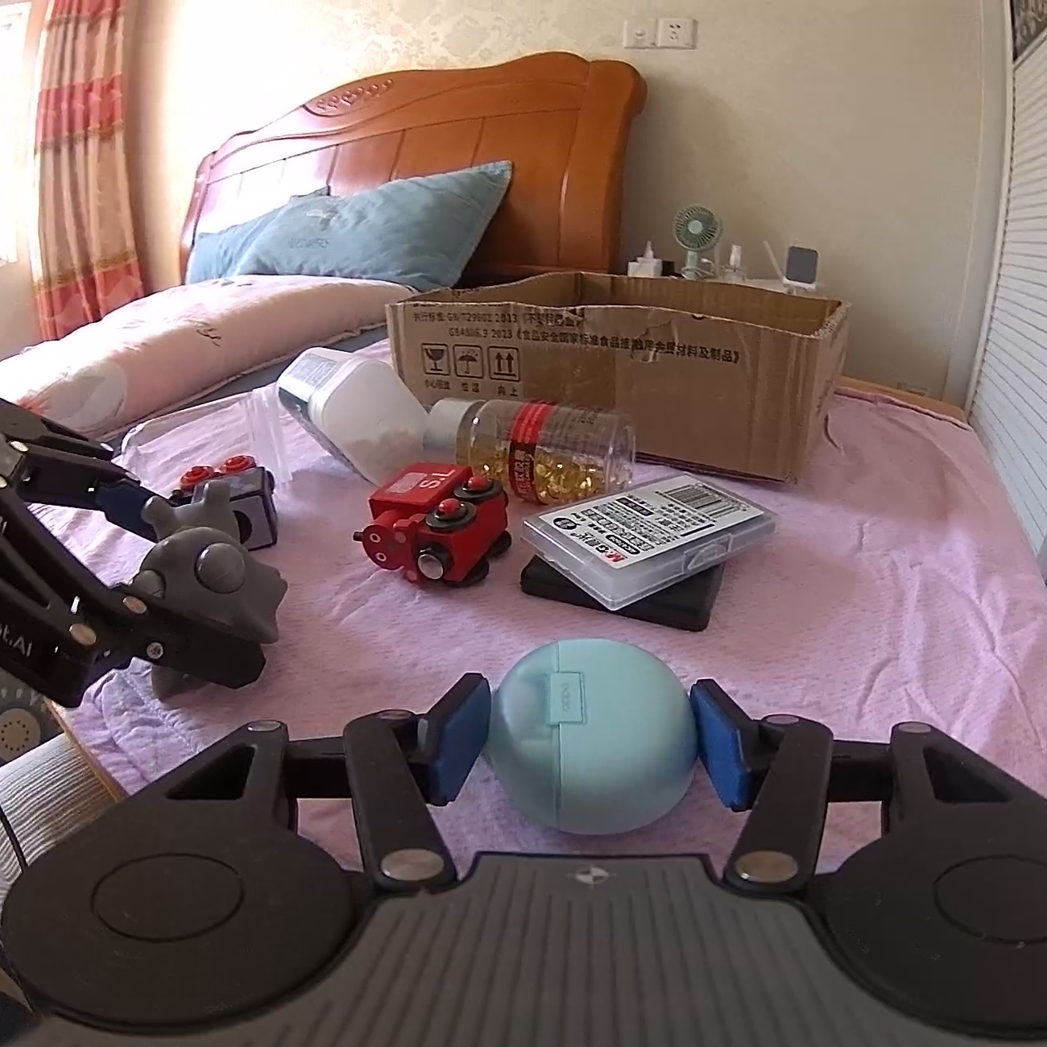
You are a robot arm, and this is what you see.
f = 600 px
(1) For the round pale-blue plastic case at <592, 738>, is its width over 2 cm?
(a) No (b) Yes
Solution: b
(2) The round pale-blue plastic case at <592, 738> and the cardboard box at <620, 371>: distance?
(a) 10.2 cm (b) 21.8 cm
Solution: b
